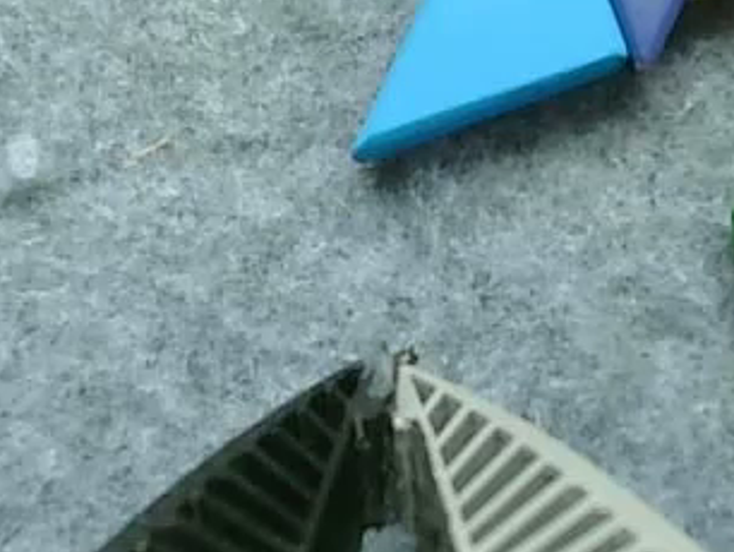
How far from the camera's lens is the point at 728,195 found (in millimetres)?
128

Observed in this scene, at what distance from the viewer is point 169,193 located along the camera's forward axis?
140 millimetres

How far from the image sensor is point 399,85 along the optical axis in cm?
12.6

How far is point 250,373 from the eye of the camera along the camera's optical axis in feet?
0.452

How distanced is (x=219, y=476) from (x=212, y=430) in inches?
1.30

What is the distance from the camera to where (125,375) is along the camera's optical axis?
14.1 cm

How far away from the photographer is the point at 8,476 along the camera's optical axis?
143mm

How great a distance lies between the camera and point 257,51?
138mm

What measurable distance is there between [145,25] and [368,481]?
6.5cm

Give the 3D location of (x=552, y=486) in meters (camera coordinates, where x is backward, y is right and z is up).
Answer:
(-0.101, 0.017, -0.020)

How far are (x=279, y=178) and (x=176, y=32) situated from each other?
2.3 cm

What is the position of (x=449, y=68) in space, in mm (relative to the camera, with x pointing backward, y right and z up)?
(-125, 10, 24)

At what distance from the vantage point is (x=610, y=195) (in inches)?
5.13

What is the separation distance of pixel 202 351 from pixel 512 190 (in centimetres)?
4.4

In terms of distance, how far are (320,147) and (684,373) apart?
5.3 cm

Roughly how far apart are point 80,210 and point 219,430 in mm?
33

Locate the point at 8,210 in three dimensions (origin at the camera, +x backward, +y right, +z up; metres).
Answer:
(-0.143, -0.046, 0.009)

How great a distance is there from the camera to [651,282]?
0.424ft
